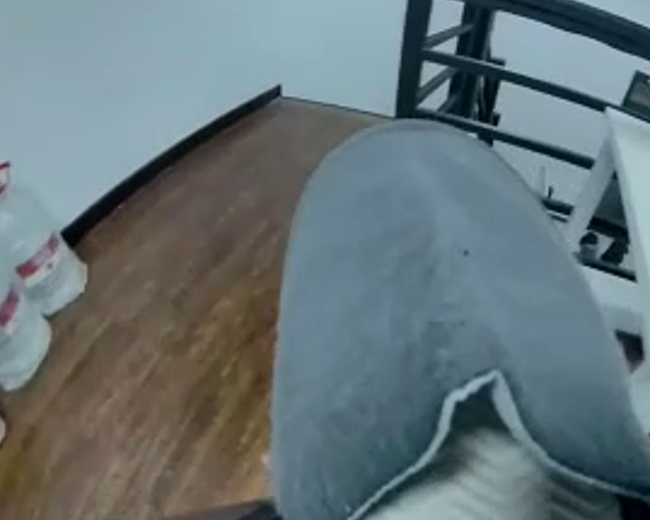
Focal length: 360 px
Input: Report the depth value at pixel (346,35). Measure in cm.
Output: 271.6 cm
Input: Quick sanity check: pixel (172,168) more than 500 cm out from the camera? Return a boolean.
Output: False
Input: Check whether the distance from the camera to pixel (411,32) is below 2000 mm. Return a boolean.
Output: True
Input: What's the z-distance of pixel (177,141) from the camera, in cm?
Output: 220.0 cm
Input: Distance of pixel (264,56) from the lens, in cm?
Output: 256.2 cm
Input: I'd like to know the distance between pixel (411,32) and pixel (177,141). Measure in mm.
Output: 1611 mm
